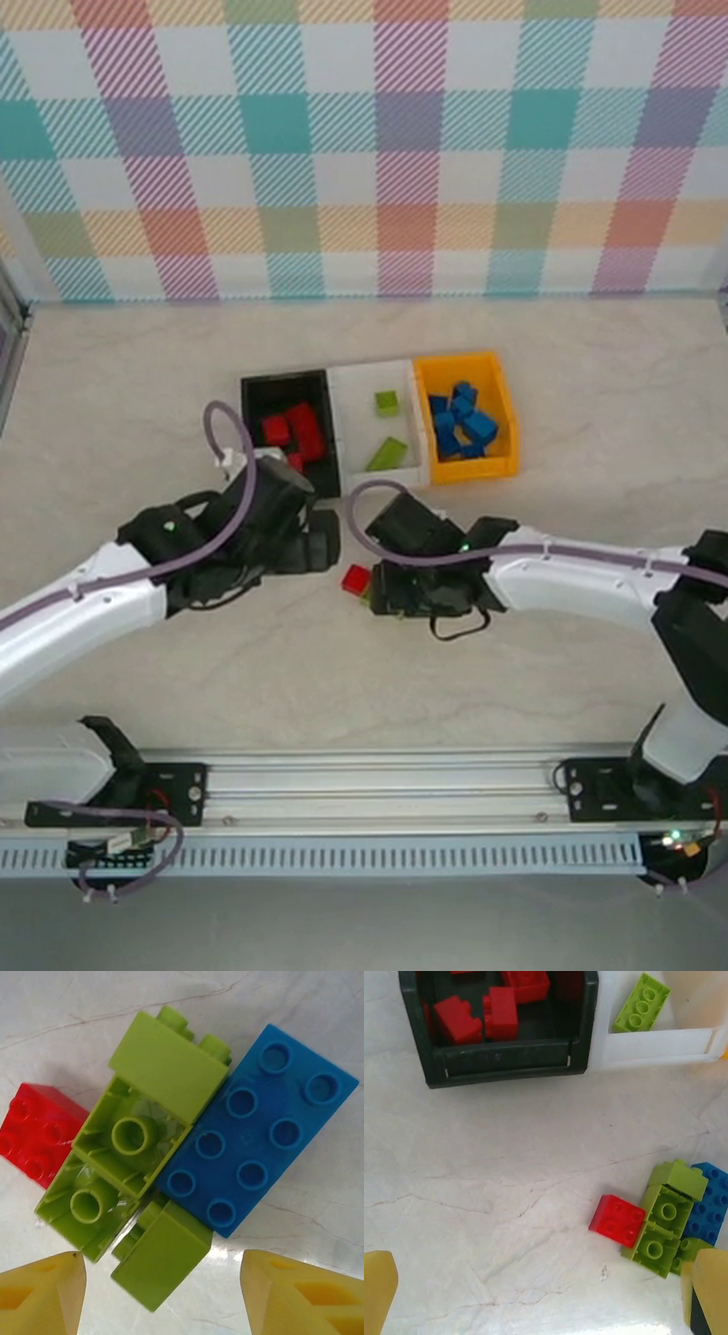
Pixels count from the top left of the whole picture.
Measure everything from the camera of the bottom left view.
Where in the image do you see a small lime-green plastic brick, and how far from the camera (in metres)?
(162, 1253), 0.096 metres

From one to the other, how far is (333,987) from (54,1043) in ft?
0.355

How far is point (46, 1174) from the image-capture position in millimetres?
111

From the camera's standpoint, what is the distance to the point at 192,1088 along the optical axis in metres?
0.086

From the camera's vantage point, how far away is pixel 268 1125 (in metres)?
0.094

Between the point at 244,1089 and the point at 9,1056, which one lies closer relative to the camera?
the point at 244,1089

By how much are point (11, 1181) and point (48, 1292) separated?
92 millimetres

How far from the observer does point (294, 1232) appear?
0.386 feet

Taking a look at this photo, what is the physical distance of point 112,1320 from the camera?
13.8cm

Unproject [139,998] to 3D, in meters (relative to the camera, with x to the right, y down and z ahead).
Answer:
(-0.017, -0.061, 0.115)

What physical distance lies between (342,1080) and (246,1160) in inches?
1.38

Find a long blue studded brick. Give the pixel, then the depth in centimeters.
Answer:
(263, 1126), 9.5 centimeters

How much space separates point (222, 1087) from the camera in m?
0.094

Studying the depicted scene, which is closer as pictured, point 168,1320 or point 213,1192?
point 213,1192

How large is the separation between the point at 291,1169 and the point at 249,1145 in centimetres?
2.8

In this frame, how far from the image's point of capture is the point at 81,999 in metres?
0.120

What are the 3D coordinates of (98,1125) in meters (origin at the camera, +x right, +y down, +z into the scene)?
(-0.030, -0.010, 0.105)

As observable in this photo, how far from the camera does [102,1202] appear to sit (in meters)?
0.107
